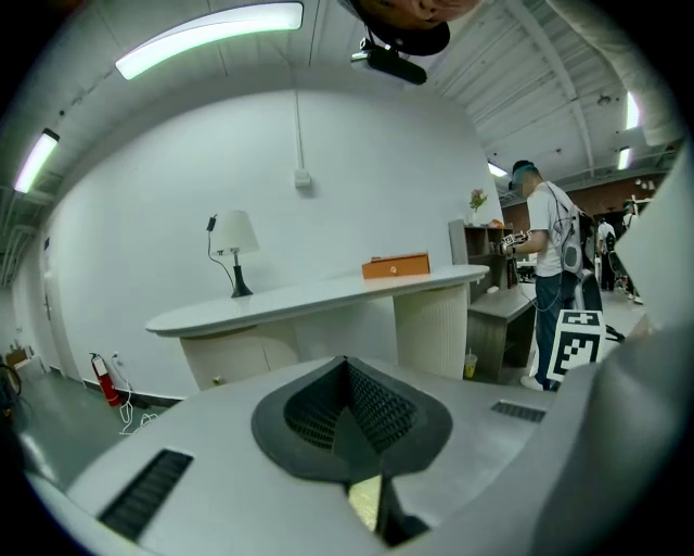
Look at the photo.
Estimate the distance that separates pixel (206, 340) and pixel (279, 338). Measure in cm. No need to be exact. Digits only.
19
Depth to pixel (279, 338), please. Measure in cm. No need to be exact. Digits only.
44
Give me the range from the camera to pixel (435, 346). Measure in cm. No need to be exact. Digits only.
48
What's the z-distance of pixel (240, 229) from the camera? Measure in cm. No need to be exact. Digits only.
59
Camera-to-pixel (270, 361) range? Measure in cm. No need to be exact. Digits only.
40
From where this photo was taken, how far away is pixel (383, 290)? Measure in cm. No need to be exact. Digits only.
38
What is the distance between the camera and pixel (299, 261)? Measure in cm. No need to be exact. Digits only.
85
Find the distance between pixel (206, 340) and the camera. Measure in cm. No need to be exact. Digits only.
31
